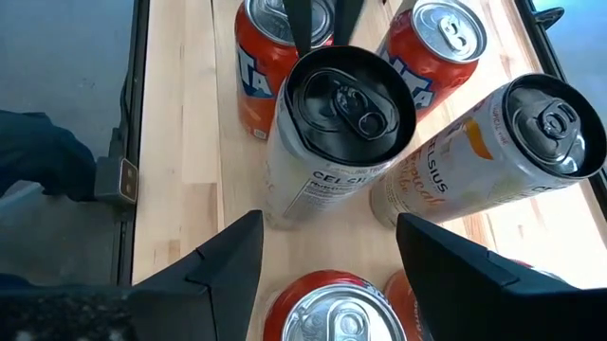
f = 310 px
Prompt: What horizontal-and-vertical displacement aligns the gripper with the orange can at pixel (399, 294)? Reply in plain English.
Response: The move is 5.4 cm to the right and 10.4 cm down.

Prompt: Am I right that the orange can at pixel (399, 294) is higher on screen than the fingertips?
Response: No.

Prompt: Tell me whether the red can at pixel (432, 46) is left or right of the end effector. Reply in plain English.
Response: The answer is right.

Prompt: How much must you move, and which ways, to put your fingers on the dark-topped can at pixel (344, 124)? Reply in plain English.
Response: The move is 0.3 cm to the right, 3.1 cm up and 1.8 cm forward.

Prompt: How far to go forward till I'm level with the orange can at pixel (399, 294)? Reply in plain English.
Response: 7.8 cm in the pointing direction.

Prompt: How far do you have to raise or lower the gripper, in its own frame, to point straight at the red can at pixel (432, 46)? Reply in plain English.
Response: 6.1 cm up in the tool frame.

